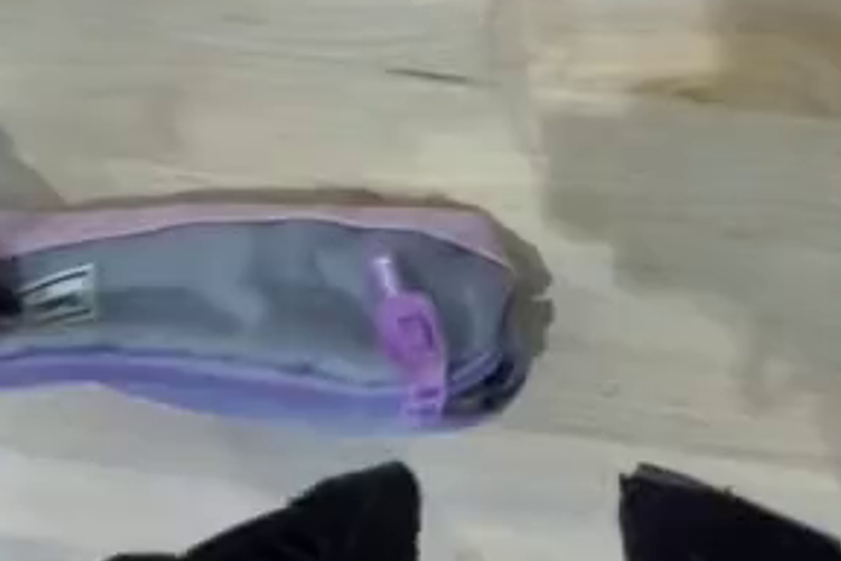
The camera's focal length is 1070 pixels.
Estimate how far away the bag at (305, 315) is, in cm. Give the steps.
True span ≈ 17.3 cm
Opposite edges: (22, 312), (521, 318)
Span in the image = √((521 − 22)² + (318 − 312)²) = 499 px
Depth = focal length × true span ÷ span in the image = 1070 × 17.3 ÷ 499 = 37.1 cm
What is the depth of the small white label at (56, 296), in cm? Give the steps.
True span ≈ 2.6 cm
Opposite edges: (22, 301), (94, 292)
Span in the image = √((94 − 22)² + (301 − 292)²) = 73 px
Depth = focal length × true span ÷ span in the image = 1070 × 2.6 ÷ 73 = 38.1 cm
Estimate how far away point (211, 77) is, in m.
0.393
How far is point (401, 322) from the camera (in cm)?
33.5
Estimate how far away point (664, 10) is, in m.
0.361
